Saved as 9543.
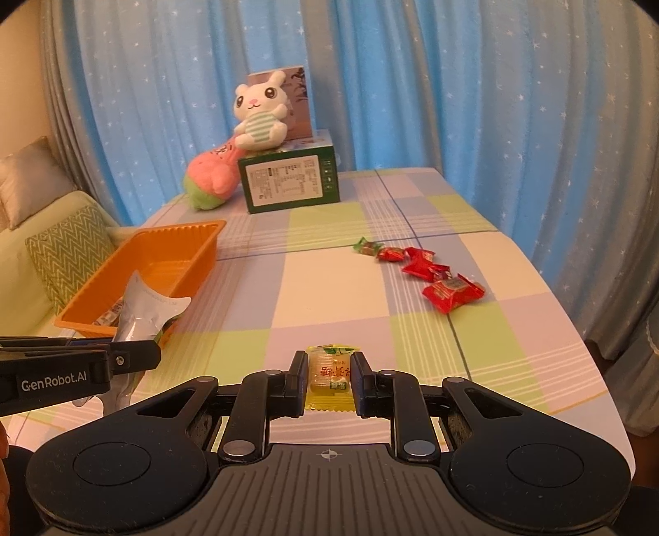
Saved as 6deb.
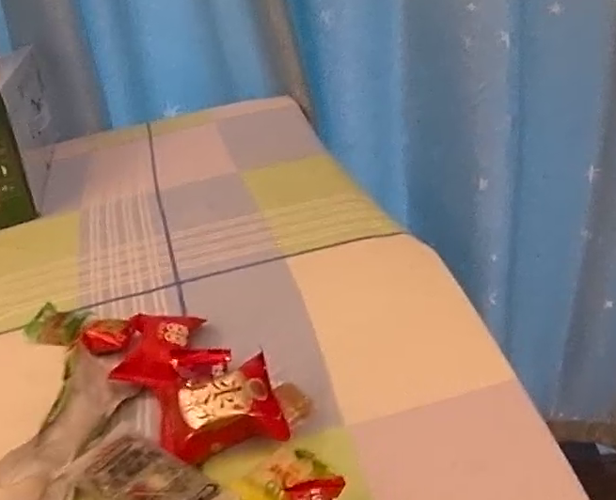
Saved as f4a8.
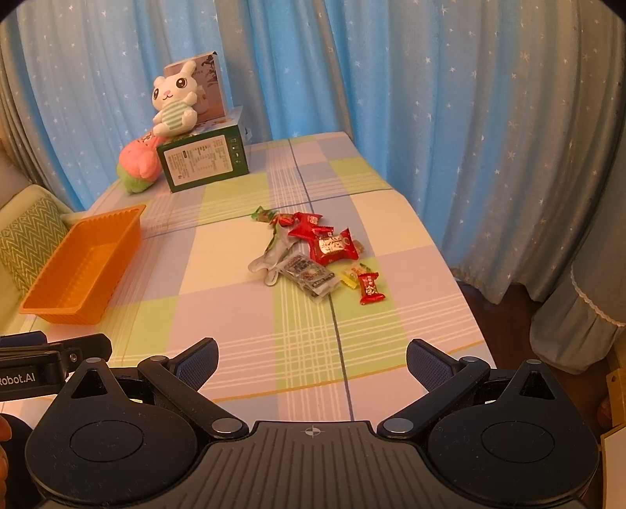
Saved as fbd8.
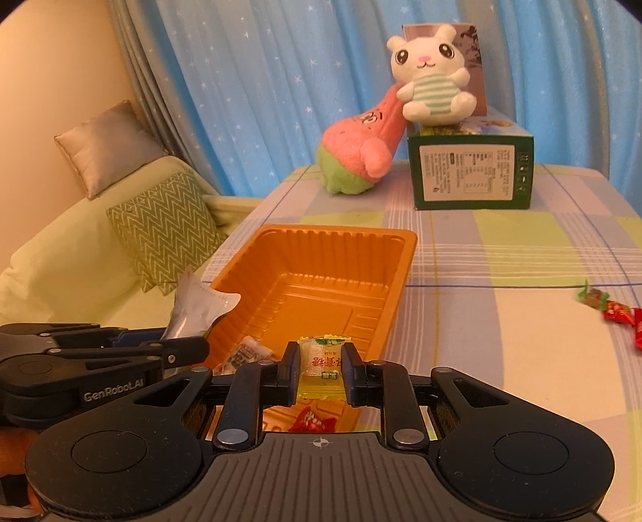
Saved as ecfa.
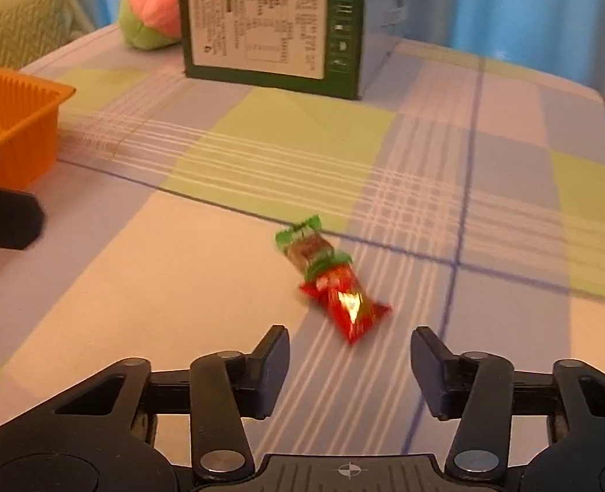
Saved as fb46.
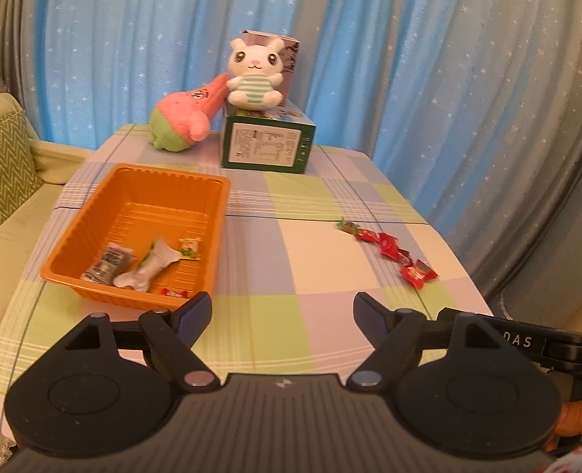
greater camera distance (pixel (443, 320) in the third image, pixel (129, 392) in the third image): Pixel (443, 320) in the third image.
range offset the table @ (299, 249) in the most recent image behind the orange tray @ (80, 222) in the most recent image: 0.168 meters.
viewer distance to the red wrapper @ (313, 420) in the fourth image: 0.242 meters.
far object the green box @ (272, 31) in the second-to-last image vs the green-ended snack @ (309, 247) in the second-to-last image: The green box.
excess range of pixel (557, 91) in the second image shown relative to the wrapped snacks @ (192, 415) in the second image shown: 0.559 meters.
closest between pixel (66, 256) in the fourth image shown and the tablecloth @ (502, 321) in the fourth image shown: The tablecloth @ (502, 321) in the fourth image shown.
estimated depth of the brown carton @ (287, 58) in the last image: 0.621 meters.
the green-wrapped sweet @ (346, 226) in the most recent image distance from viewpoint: 0.552 meters.
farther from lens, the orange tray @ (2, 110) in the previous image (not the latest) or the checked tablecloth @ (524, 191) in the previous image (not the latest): The orange tray.
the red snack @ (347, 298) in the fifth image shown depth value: 0.224 meters.
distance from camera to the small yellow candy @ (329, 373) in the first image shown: 0.131 meters.
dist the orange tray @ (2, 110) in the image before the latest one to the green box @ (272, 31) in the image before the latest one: 0.319 meters.
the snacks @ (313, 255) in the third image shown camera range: 0.422 meters.
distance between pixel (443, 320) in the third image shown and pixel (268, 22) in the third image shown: 0.915 meters.
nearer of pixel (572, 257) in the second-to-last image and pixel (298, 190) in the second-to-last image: Pixel (572, 257) in the second-to-last image.
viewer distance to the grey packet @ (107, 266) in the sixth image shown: 0.324 meters.
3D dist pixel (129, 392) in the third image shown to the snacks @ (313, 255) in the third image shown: 0.357 meters.
